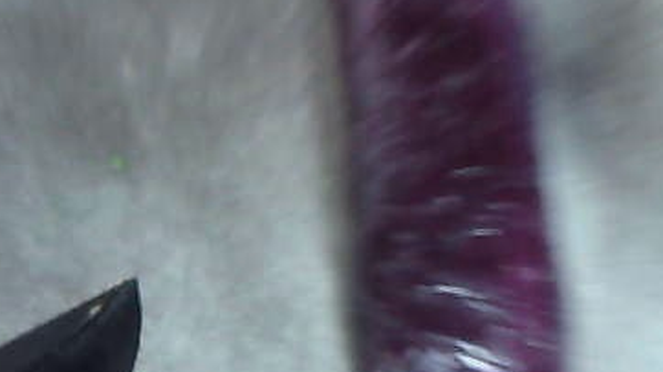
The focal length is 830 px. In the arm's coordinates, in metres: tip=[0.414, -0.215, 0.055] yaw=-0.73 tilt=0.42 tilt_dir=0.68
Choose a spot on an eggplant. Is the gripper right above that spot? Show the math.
Eggplant: at (453, 305)
Spot straight below the gripper: (419, 296)
Gap right in the image ≈ 0.006 m
Gap up in the image ≈ -0.002 m
Image right, in the arm's axes = (cos(yaw), sin(yaw)) = (cos(-0.73), sin(-0.73)) = (0.745, -0.667)
Image up, in the arm's axes = (-sin(yaw), cos(yaw)) = (0.667, 0.745)
Move = gap right × image right + gap up × image up = 0.006 × (0.745, -0.667) + (-0.002) × (0.667, 0.745) = (0.003, -0.005) m
New position = tip + move = (0.414, -0.215) + (0.003, -0.005) = (0.417, -0.220) m
Distance to move = √(0.003² + (-0.005)²) = 0.006 m
Lined up (within 0.02 m)? 0.006 < 0.02, so yes
